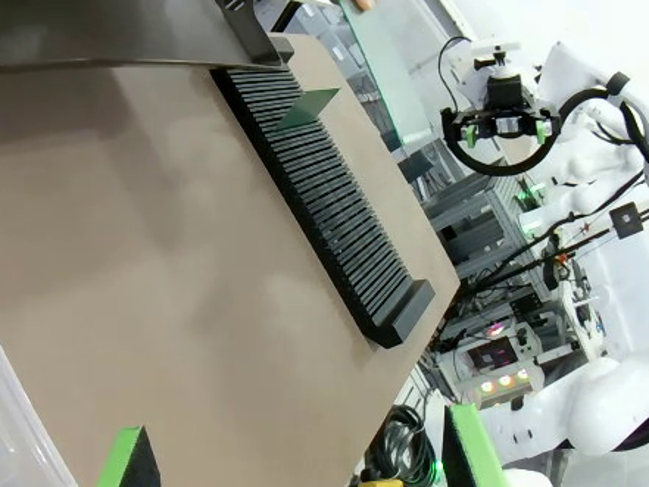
How far does the surface at (484, 24) sit from the surface at (396, 428)?
(A) 163.7 cm
(B) 355.4 cm
B
Hey, which is nearer the camera, the surface at (242, 224) or the surface at (492, 12)?
(A) the surface at (242, 224)
(B) the surface at (492, 12)
A
Now determine: the surface at (627, 280) or the surface at (396, 428), which is farther from the camera?
(A) the surface at (627, 280)
(B) the surface at (396, 428)
A
Pick the nearer of the surface at (242, 293) and the surface at (268, 208).
(A) the surface at (242, 293)
(B) the surface at (268, 208)
A
Q: distance between the surface at (492, 12) and the surface at (242, 224)?
(A) 652.3 cm
(B) 369.1 cm
(C) 208.9 cm
(D) 118.2 cm
B
What is the depth value of the surface at (484, 24)?
(A) 365.0 cm
(B) 573.6 cm
A
Find the distance between the surface at (268, 208) and the surface at (627, 280).
(A) 426.8 cm
(B) 128.4 cm
(C) 234.1 cm
(D) 778.1 cm
C
